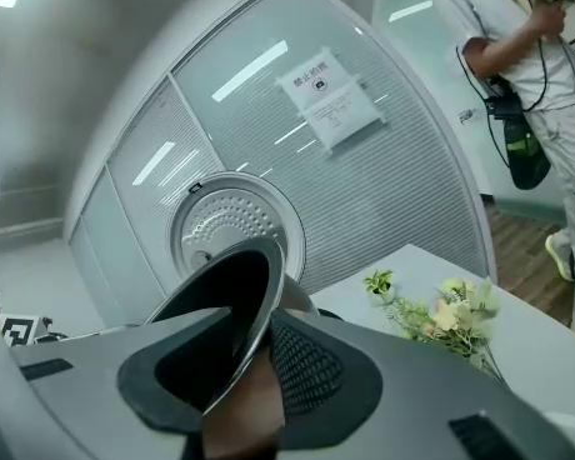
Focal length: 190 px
Prompt: Estimate how far from the lens the spot at (x=256, y=343) is.
Response: 10.2 centimeters

Prompt: Looking at this photo, what's the depth of the spot at (x=123, y=69)?
Response: 96.4 centimeters

Prompt: Does the spot at (x=301, y=159) lie farther from the camera than the spot at (x=116, y=283)? Reply YES or NO.
Response: NO

Prompt: camera to the spot at (x=395, y=143) distance pls
Response: 83.0 centimeters

Prompt: what is distance of the spot at (x=153, y=69) to the camera
Response: 94.2 centimeters

Prompt: So how far is the spot at (x=301, y=159) from the spot at (x=123, y=69)?
Response: 189.8 centimeters

Prompt: What distance separates the spot at (x=143, y=189) from the camera?
Response: 120.5 centimeters

Prompt: Say how far the spot at (x=153, y=69) is from the spot at (x=143, y=189).
Response: 100.2 centimeters

